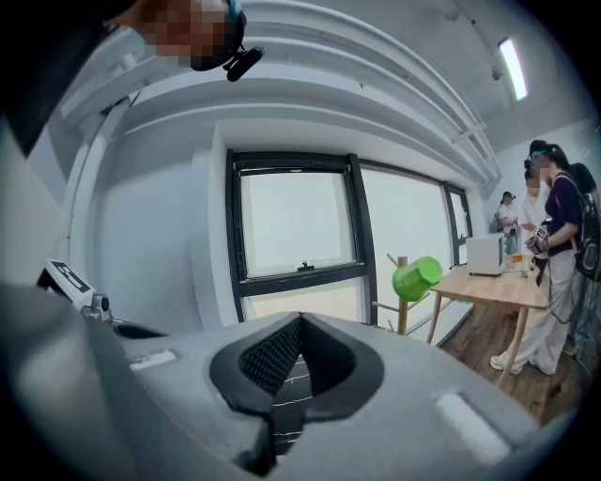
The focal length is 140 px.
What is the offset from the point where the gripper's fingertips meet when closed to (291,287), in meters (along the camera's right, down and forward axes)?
(-0.062, 0.239, 0.759)

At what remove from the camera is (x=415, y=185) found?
4.361 ft

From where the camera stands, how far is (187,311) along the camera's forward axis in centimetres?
46.5

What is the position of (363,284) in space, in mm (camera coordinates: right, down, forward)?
(471, 326, 1009)

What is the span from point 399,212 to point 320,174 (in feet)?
2.817

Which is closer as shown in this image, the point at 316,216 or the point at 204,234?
the point at 204,234

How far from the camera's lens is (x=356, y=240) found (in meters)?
0.997

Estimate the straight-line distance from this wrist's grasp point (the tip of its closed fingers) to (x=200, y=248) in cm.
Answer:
55.5

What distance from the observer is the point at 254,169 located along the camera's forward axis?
2.787 feet

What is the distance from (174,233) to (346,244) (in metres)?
1.061

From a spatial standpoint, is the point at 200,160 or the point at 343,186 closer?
the point at 200,160

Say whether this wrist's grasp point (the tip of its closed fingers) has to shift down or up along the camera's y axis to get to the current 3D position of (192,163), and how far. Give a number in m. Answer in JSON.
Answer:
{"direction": "up", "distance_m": 0.410}

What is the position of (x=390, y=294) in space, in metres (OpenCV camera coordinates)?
(0.789, 0.475, 1.108)

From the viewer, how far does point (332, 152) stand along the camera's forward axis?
0.988 m

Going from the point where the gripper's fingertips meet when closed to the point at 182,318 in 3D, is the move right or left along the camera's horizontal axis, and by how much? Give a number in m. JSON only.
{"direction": "left", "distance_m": 0.510}

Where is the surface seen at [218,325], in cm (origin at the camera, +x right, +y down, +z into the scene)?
(-34.8, 34.6, 48.1)

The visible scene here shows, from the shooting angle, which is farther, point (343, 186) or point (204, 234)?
point (343, 186)

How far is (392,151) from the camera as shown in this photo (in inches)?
37.22

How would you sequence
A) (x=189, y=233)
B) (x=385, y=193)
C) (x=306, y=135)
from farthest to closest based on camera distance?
(x=385, y=193) > (x=306, y=135) > (x=189, y=233)

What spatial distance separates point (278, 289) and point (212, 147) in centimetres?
85.9

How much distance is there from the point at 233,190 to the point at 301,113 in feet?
2.044

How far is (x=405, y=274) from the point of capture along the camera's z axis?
0.710 feet

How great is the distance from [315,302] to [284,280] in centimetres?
29.7

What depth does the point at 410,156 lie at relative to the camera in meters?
0.989

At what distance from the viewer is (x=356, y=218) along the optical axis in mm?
999

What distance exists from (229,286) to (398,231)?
1427 mm

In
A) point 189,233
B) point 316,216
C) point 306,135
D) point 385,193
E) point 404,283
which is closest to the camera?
point 404,283
